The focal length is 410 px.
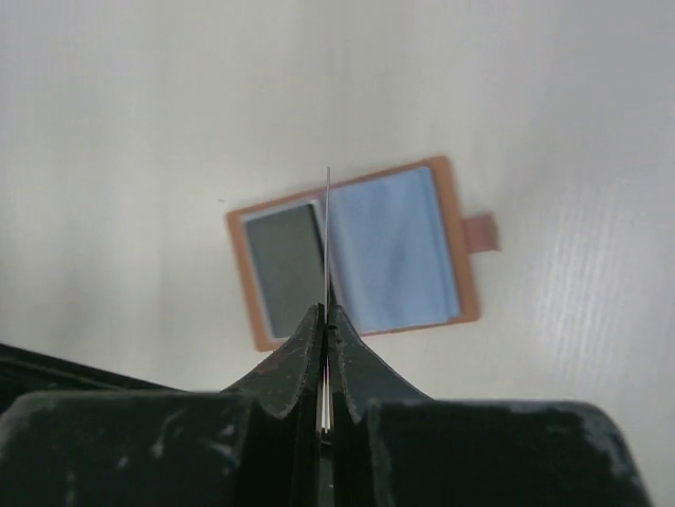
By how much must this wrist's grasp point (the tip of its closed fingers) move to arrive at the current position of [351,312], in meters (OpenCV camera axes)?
(0.013, 0.017, 0.128)

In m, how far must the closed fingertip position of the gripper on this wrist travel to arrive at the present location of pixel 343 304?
0.13

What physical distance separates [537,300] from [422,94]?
144mm

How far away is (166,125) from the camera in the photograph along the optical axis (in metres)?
0.32

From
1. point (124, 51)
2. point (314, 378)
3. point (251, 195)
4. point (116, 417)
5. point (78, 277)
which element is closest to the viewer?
point (116, 417)

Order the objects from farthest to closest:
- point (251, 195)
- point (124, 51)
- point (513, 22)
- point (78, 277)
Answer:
1. point (78, 277)
2. point (124, 51)
3. point (251, 195)
4. point (513, 22)

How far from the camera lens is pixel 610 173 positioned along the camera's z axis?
0.23 m

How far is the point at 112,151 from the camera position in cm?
33.6

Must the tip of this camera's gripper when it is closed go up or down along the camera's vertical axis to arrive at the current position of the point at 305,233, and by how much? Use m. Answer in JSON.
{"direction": "up", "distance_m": 0.036}

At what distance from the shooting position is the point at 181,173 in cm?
31.7

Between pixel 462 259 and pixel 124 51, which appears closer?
pixel 462 259

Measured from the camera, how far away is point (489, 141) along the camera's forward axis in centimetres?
24.6

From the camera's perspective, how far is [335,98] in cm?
27.3

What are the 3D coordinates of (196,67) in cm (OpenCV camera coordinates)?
(-10.4, -14.1, 30.4)

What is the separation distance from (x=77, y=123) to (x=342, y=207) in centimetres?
24.5

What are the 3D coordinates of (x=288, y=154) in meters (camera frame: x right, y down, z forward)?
(-0.034, -0.071, 0.288)

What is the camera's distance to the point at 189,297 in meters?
0.33

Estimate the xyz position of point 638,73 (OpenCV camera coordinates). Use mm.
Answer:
(162, -99, 220)

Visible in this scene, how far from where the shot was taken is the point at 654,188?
8.76 inches

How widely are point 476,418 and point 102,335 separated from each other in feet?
1.30

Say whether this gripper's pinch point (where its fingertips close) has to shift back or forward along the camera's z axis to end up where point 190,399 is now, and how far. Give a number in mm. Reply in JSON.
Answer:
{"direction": "back", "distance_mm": 116}

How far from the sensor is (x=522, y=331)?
0.826 feet

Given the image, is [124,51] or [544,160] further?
[124,51]

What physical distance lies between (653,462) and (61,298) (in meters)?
0.46

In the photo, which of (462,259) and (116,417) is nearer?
(116,417)

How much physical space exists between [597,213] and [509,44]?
11.0 cm

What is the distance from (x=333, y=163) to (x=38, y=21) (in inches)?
11.57
